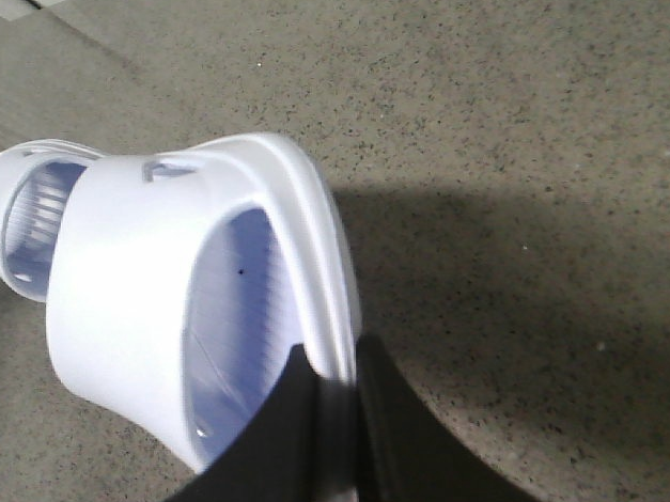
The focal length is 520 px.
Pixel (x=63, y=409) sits 43.0cm from the camera.
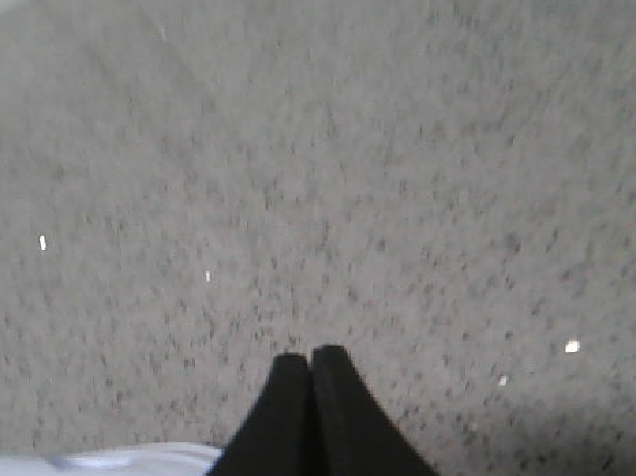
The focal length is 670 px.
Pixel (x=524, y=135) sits 26.5cm from the camera.
